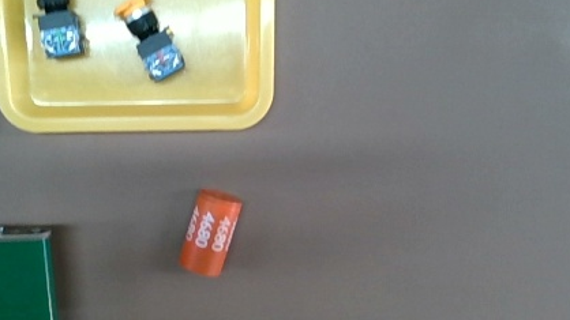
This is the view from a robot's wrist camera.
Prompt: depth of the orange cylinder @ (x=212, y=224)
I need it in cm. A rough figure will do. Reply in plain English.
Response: It's about 52 cm away.

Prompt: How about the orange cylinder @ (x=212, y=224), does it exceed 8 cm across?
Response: no

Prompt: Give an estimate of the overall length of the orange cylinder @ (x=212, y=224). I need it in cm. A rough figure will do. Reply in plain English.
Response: 9 cm, roughly.

